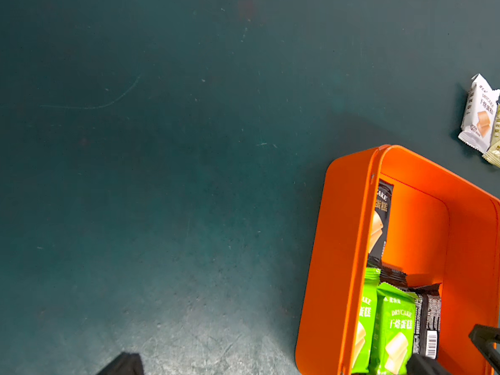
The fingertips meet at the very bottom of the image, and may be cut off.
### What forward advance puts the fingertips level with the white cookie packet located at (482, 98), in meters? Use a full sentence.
The forward offset of the white cookie packet located at (482, 98) from the gripper's fingertips along the tool axis is 0.31 m.

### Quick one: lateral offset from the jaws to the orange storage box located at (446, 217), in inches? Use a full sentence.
Taken left-right from the claw, the orange storage box located at (446, 217) is located 8 in to the right.

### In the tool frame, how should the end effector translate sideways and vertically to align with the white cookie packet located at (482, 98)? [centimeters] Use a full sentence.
To line the gripper up with the white cookie packet located at (482, 98) in its own frame, it should move 25 cm to the right and 5 cm up.

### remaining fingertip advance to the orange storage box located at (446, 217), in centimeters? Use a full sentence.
Moving straight along its axis, the tool tip reaches the level of the orange storage box located at (446, 217) after 22 cm.

